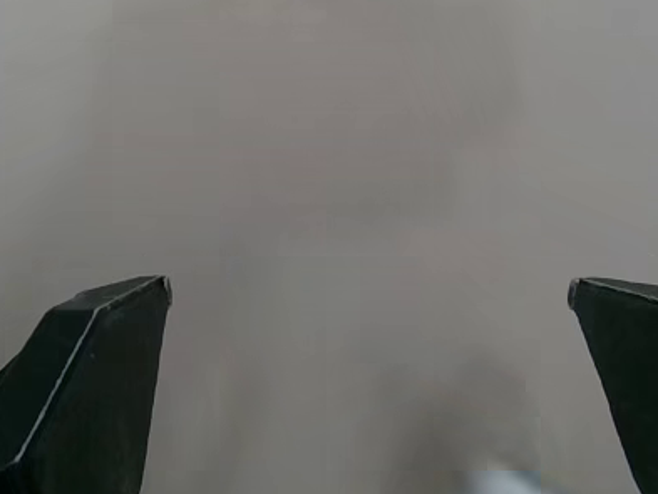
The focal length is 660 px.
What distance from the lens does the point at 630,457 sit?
90mm

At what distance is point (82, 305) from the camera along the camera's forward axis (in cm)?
7.8

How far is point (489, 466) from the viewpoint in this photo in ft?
0.592

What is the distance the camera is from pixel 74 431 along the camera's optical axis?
0.066 metres

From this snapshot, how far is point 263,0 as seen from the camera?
238 mm

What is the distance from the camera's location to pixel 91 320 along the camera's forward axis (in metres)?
0.074

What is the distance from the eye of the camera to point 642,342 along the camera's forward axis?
8.5cm

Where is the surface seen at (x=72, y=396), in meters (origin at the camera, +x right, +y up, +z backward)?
(-0.026, -0.015, -0.066)

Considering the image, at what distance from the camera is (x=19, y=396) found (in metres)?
0.063

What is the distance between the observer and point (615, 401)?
93 mm
